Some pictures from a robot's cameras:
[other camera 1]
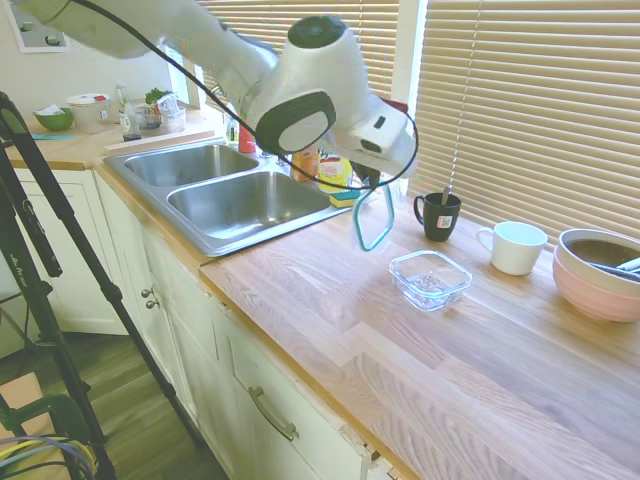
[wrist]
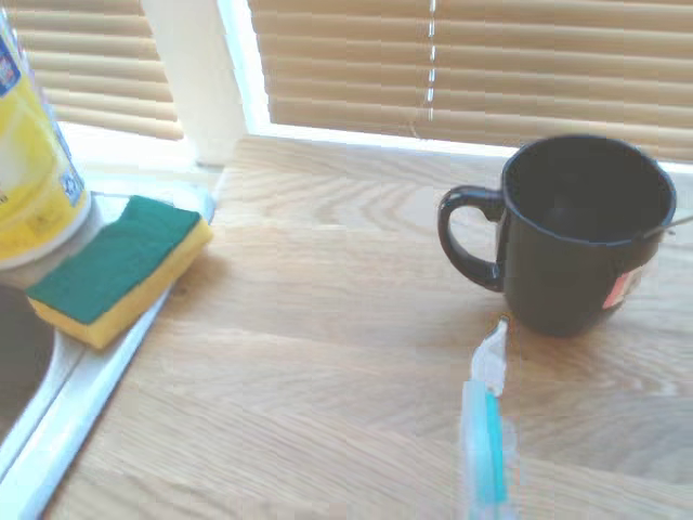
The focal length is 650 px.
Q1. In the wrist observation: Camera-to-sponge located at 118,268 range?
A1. That's 15.7 inches.

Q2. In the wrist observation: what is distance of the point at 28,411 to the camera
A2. Its depth is about 14.3 inches.

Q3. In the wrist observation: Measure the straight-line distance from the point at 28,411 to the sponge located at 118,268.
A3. I'd say 3.7 inches.

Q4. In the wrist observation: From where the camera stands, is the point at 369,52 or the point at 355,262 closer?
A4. It looks like the point at 355,262 is nearer.

